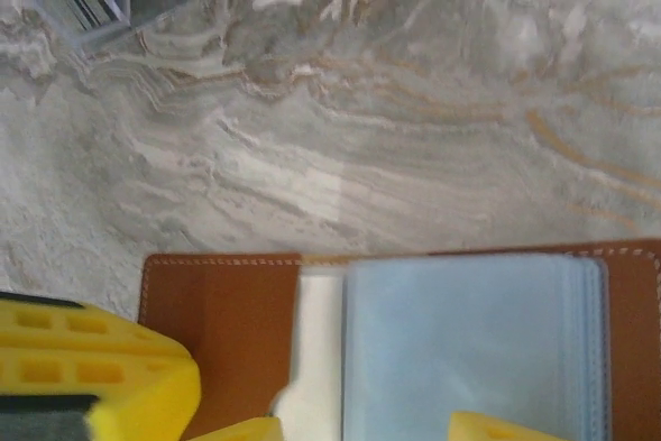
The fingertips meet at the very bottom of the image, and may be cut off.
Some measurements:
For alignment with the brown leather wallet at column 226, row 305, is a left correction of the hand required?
yes
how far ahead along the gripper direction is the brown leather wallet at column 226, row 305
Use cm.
It's 6.4 cm.
